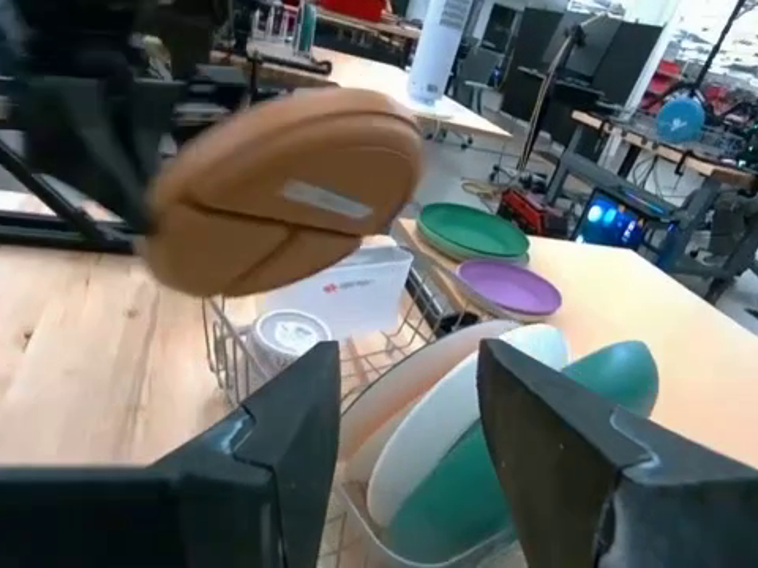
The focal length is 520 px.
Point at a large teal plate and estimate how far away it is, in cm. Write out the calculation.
Pixel: (474, 229)
Endpoints: (422, 212), (526, 247)
Size in pixels = √((526 - 422)² + (247 - 212)²) = 110 px
True size ≈ 23.8 cm
Depth = focal length · true size / size in pixels = 520 · 23.8 / 110 = 112.5 cm
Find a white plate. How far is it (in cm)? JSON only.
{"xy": [442, 415], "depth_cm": 35.1}
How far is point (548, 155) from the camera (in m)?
3.495
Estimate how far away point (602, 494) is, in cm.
6.2
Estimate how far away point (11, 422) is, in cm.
48.8
